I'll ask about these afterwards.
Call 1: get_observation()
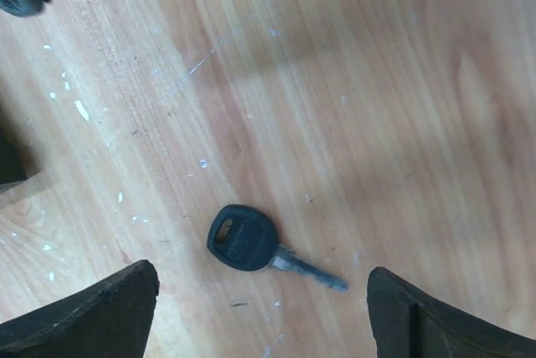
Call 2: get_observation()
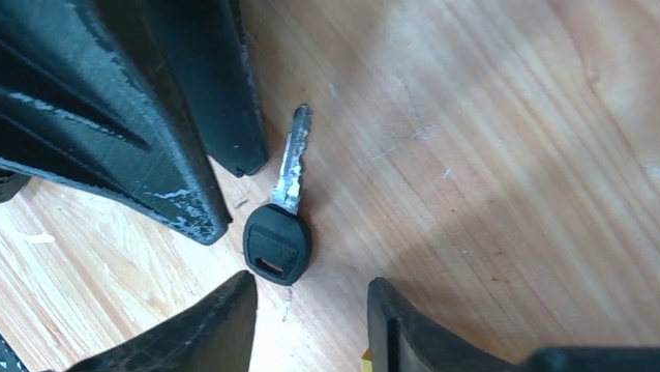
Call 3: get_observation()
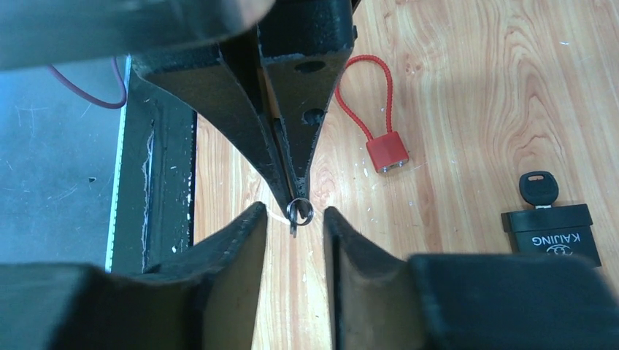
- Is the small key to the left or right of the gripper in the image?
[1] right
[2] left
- 1
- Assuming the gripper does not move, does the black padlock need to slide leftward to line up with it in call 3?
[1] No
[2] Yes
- 2
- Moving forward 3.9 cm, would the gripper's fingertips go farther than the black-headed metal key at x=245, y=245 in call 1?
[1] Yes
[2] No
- 1
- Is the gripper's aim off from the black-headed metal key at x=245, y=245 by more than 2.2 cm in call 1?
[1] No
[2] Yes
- 1
